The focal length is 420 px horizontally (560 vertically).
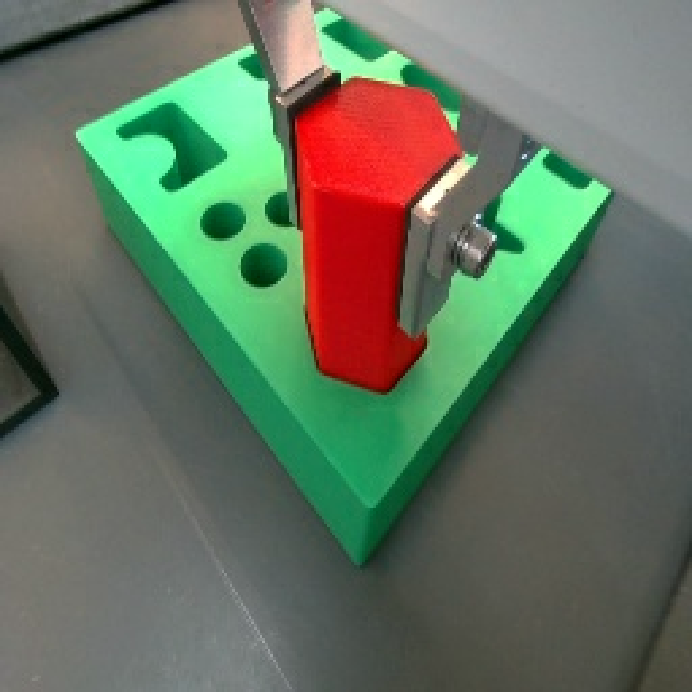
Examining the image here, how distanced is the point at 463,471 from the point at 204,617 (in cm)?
12.6

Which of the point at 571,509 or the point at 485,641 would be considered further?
the point at 571,509

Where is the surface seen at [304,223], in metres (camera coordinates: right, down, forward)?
(-0.011, -0.031, 0.141)

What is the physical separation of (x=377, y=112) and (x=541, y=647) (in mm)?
168

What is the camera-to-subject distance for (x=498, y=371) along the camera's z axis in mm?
223

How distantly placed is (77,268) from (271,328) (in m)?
0.155

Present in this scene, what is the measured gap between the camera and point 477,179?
108 mm

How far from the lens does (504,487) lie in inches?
7.95

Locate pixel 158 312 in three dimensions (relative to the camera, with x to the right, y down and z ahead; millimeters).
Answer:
(-104, -15, 243)

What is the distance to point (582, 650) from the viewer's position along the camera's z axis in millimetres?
170

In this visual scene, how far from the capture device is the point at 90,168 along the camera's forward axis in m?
0.245

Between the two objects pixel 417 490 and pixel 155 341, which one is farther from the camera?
pixel 155 341

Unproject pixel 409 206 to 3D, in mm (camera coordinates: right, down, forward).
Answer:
(19, -28, 115)

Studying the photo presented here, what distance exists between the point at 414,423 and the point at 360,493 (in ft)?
0.102

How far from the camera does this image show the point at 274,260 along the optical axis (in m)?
0.209

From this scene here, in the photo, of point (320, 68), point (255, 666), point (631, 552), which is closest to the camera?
point (320, 68)

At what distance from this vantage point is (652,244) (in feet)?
0.957

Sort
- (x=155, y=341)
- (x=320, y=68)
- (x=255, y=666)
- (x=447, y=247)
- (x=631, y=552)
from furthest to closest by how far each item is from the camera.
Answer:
(x=155, y=341) > (x=631, y=552) > (x=255, y=666) > (x=320, y=68) > (x=447, y=247)

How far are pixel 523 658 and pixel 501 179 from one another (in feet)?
0.474

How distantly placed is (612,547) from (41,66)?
492 millimetres

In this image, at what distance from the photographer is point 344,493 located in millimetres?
155

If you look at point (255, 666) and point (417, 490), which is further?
point (417, 490)

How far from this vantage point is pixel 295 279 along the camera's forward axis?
192mm
